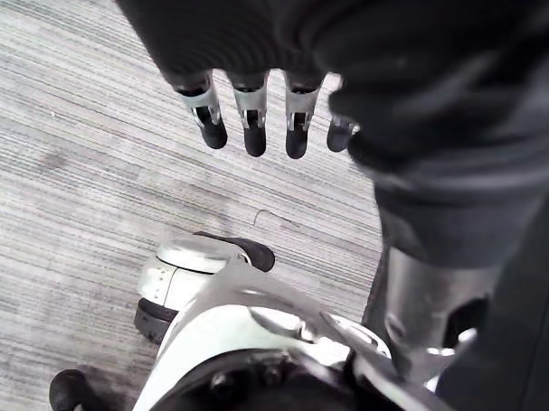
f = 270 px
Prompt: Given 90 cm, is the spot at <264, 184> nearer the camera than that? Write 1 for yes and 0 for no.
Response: 1

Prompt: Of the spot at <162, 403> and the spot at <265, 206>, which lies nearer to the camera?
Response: spot at <162, 403>

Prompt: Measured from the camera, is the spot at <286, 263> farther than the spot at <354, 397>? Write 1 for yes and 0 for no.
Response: 1

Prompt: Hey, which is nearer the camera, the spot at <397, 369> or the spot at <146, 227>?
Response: spot at <397, 369>

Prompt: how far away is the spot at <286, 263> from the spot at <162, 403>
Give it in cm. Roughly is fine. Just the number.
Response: 53

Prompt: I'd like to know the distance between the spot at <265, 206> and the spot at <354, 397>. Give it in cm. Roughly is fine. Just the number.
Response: 54

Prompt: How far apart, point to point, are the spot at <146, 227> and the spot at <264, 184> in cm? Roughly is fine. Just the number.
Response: 26

